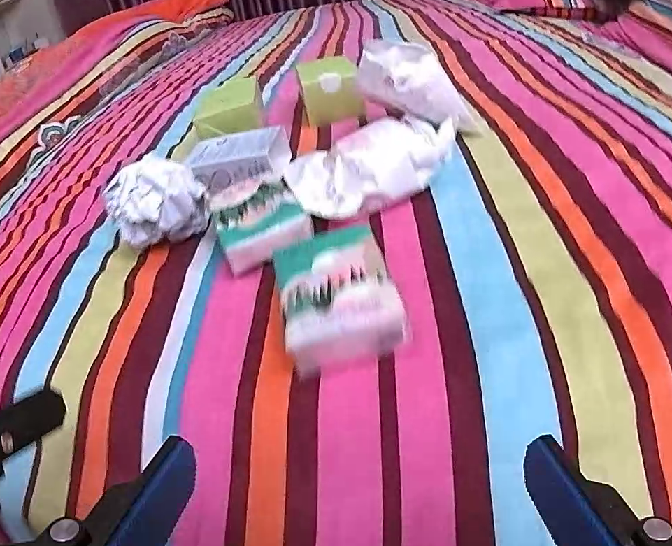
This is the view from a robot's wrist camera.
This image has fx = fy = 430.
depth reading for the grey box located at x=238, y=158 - 30.1 cm.
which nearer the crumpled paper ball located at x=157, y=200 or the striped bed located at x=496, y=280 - The striped bed.
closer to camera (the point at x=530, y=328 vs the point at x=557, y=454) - The point at x=557, y=454.
